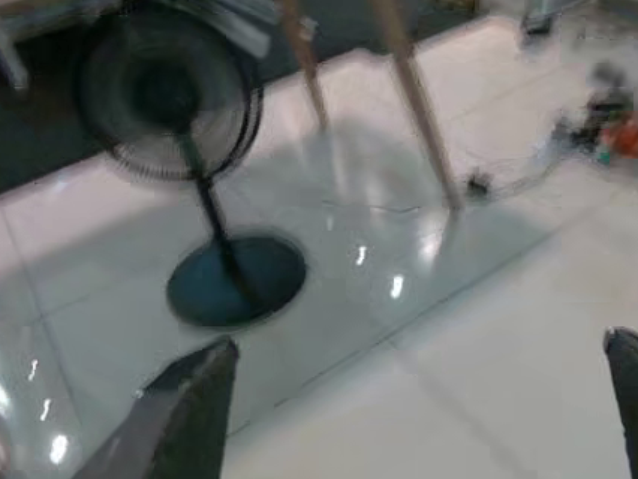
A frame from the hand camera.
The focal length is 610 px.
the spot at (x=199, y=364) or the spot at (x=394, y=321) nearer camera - The spot at (x=199, y=364)
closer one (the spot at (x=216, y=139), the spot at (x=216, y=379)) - The spot at (x=216, y=379)
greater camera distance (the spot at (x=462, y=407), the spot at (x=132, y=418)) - The spot at (x=462, y=407)
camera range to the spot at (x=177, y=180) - 1137 millimetres
